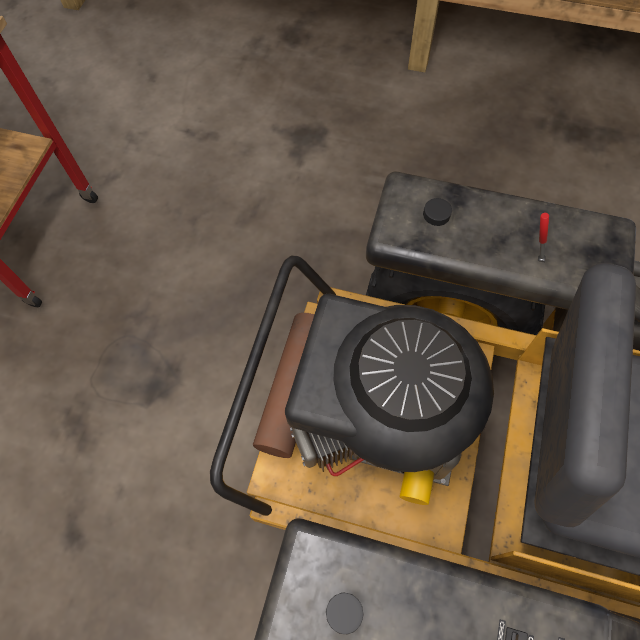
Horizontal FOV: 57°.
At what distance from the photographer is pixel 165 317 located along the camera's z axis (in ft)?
7.55

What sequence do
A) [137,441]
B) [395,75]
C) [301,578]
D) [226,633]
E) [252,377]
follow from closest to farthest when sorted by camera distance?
[301,578], [252,377], [226,633], [137,441], [395,75]

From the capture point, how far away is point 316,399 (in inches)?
52.58

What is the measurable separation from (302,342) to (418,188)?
55.7 cm

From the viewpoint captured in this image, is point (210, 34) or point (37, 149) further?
point (210, 34)

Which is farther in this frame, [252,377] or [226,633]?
[226,633]

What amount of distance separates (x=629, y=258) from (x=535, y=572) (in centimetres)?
87.2

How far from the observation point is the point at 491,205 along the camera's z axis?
5.426 ft

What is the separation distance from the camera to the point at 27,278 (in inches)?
94.14

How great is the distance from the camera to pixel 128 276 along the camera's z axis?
238.5cm

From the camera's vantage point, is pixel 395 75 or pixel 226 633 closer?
pixel 226 633

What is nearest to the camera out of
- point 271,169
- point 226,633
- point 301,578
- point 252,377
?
point 301,578

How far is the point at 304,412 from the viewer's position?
132.4cm

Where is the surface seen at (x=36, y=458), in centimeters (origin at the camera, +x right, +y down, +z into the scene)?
(-100.8, 49.3, 207.3)

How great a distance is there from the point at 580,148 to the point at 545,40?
0.70 metres

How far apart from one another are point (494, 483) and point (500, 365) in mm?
439

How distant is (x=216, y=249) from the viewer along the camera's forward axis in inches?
95.77

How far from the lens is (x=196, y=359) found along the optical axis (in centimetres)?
222.3

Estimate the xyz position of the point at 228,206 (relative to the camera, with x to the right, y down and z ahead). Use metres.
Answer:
(-0.396, -0.492, 2.525)

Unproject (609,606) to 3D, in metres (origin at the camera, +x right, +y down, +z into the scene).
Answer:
(0.727, 0.719, 1.464)

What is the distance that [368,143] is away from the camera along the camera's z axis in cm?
266.0

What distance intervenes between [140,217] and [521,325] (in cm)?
162.8

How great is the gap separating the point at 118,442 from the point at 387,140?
5.666ft
